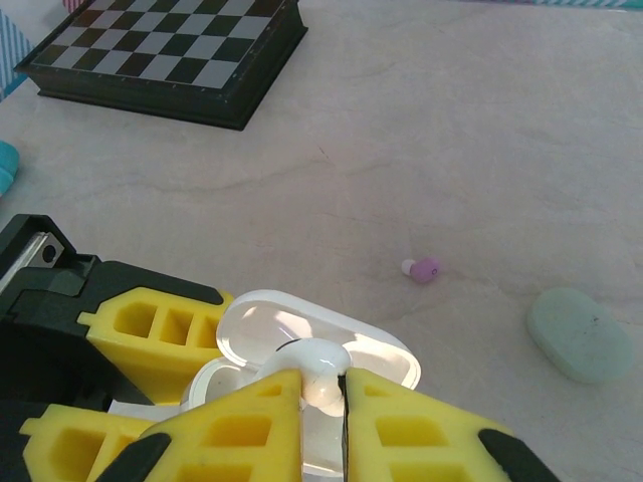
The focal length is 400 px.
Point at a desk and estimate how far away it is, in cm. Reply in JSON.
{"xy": [482, 132], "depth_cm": 35.8}
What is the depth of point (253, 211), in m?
0.37
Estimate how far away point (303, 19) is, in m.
0.51
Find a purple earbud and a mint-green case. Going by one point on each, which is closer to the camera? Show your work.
Purple earbud: at (422, 269), depth: about 29.2 cm
Mint-green case: at (582, 334), depth: about 23.4 cm
Comparison: 23.4 < 29.2
Answer: mint-green case
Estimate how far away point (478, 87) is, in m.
0.39
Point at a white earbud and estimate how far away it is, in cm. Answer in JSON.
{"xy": [324, 359], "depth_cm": 9.1}
